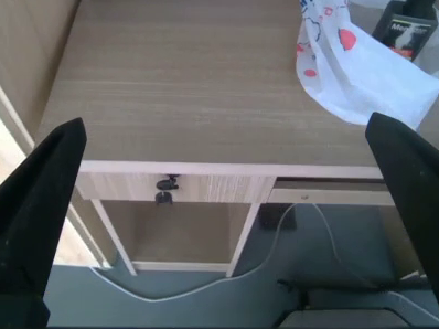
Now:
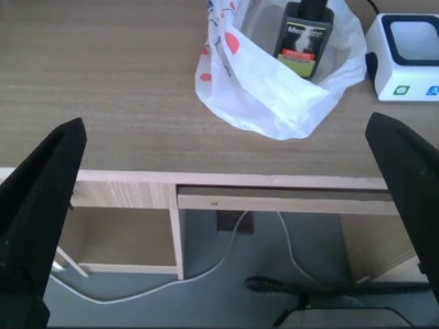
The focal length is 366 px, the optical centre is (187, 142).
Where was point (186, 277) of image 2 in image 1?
[234, 275]
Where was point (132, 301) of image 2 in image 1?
[182, 299]
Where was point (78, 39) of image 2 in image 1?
[168, 36]
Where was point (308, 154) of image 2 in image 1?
hidden
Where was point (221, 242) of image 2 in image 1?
[265, 240]
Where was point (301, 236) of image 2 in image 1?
[344, 234]
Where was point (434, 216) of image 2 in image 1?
on the gripper
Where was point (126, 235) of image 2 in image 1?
[176, 233]
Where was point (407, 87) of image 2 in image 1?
out of view
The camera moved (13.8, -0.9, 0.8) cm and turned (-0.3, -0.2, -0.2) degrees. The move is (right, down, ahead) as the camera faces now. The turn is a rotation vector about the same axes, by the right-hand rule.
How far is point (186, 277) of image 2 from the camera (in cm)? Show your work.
In image 1: (234, 275)
Lens distortion: small
Without the rotation = (234, 275) rotated by (0.3, 0.2, 0.2) degrees = (235, 273)
Parallax in x = 235 − 186 = 49 px
Pixels from centre = 235 − 187 = 48 px
Depth = (focal length × move right − pixels from centre × move ahead) / parallax = (366 × 13.8 − 48 × 0.8) / 49 = (5050.8 − 38.4) / 49 = 5012.4 / 49 = 102.3 cm
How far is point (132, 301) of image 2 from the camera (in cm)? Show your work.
In image 1: (182, 299)
Lens distortion: small
Without the rotation = (182, 299) rotated by (0.3, 0.2, 0.2) degrees = (183, 297)
Parallax in x = 183 − 132 = 51 px
Pixels from centre = 183 − 187 = -4 px
Depth = (focal length × move right − pixels from centre × move ahead) / parallax = (366 × 13.8 − (-4) × 0.8) / 51 = (5050.8 − (-3.2)) / 51 = 5054 / 51 = 99.1 cm
